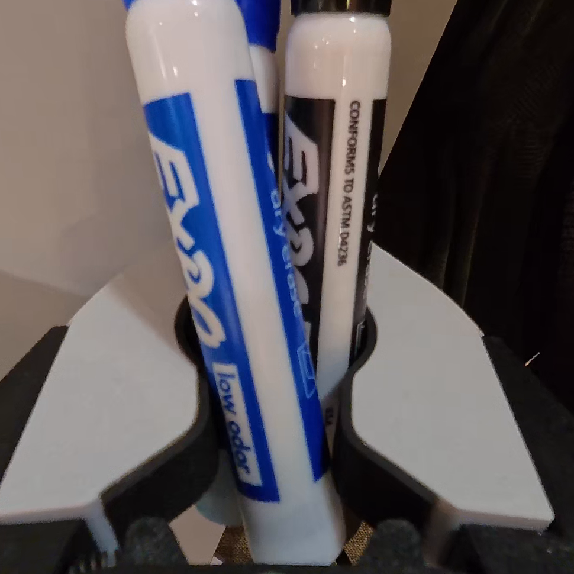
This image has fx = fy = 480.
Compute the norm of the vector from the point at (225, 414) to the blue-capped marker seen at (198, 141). 44 mm.
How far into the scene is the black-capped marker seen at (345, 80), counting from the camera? 72 mm.
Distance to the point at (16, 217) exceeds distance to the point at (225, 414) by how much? 70 mm.
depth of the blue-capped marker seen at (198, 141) 65 mm.
